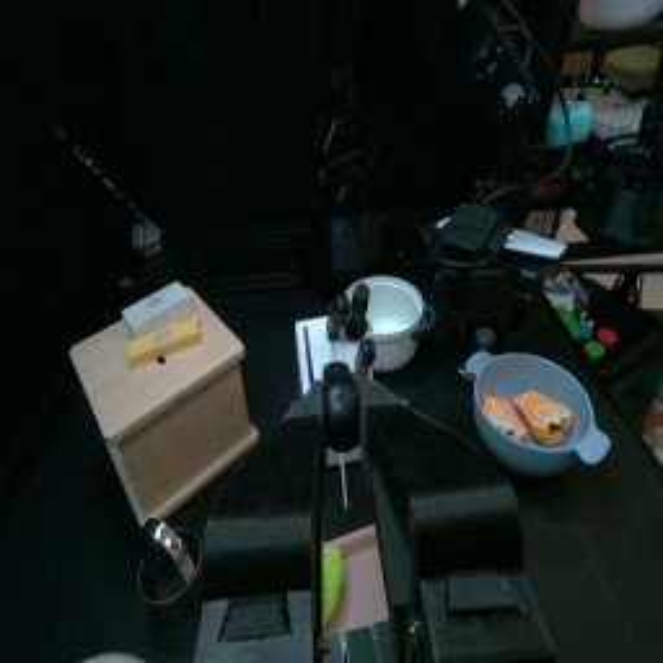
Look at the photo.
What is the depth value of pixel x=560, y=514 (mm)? 413 millimeters
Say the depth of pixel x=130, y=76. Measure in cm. 74.2 centimeters
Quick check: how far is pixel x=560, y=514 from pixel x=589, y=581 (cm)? 5.5 centimeters
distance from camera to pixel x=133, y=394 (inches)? 16.1 inches
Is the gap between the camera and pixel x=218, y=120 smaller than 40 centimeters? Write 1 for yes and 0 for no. 0
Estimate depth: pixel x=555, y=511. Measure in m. 0.414 meters
